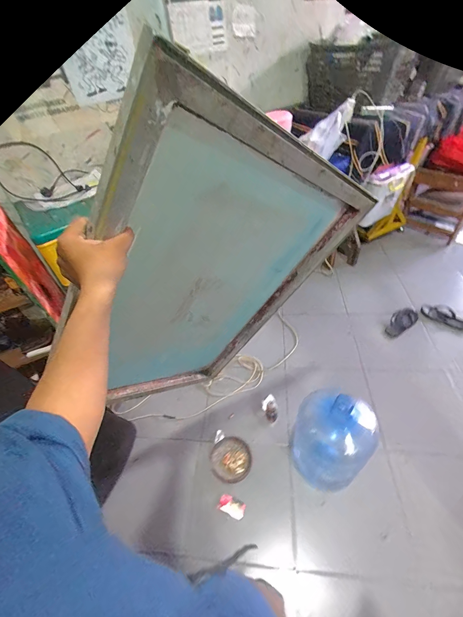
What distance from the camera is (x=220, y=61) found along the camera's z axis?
1412 millimetres

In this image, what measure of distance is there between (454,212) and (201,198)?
2551 mm

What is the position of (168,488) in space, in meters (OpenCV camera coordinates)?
(-0.262, 0.752, 1.159)

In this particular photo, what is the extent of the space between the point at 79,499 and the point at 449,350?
180.0 cm

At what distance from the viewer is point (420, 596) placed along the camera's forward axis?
86.3cm

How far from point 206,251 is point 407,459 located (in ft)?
4.042

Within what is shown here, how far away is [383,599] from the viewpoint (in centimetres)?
88.3

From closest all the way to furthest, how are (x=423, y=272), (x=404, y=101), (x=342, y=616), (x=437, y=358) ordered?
(x=342, y=616) < (x=437, y=358) < (x=404, y=101) < (x=423, y=272)

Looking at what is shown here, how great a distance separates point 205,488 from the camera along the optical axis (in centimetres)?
113.3

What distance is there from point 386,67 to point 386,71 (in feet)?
0.068

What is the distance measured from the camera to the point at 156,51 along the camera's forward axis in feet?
0.770

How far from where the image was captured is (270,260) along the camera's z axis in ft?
1.957

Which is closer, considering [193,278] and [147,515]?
[193,278]

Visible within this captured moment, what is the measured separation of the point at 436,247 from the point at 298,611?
7.648ft

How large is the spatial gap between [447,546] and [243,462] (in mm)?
728

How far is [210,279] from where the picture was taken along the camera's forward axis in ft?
1.780

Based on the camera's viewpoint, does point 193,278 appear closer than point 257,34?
Yes

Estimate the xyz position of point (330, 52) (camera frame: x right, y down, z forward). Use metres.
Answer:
(0.584, -1.516, 1.640)

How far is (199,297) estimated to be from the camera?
0.570 meters

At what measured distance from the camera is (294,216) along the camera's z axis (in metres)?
0.523

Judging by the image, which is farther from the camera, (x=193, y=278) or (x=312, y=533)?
(x=312, y=533)

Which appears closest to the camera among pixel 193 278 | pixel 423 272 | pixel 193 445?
pixel 193 278

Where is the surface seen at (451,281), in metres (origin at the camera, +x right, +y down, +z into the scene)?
(1.551, -0.190, 1.953)
